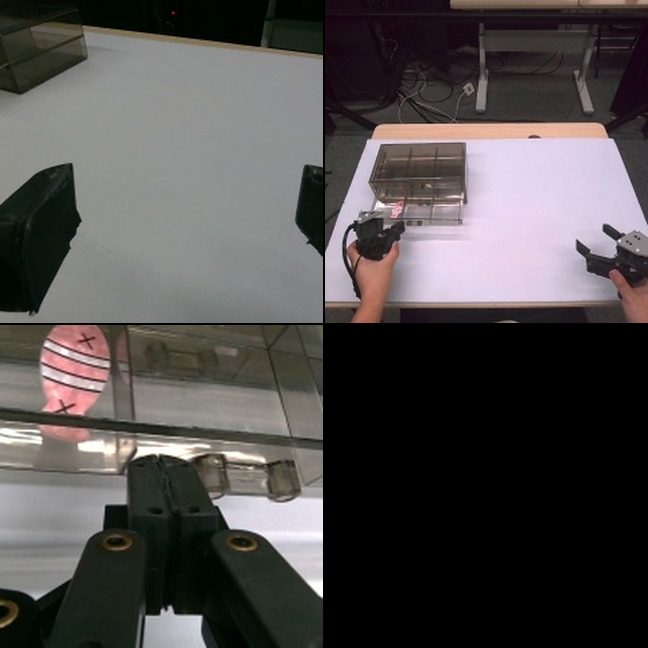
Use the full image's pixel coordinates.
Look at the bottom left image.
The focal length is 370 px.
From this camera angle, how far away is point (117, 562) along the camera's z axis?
6.8 centimetres

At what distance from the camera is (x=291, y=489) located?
115 mm

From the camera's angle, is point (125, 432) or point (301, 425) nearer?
point (125, 432)

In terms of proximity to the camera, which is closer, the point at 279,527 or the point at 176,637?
the point at 176,637

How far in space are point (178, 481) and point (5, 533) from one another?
0.225 feet

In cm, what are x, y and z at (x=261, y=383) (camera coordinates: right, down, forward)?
(5.4, -5.6, 20.4)

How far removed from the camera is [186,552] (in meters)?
0.082

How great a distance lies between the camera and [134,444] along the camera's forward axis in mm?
90

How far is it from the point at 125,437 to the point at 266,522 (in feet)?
0.313

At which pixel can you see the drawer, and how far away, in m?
(26, 440), 0.081 m

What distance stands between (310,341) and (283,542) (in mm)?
98

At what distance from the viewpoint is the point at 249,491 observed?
0.372ft

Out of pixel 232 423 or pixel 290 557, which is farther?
pixel 232 423

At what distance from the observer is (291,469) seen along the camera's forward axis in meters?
0.110

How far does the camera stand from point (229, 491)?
9.6 centimetres

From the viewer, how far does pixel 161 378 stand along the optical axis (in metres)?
0.180

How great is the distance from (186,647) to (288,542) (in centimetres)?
6.3

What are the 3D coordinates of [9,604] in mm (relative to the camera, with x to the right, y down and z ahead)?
(-25, 20, 59)
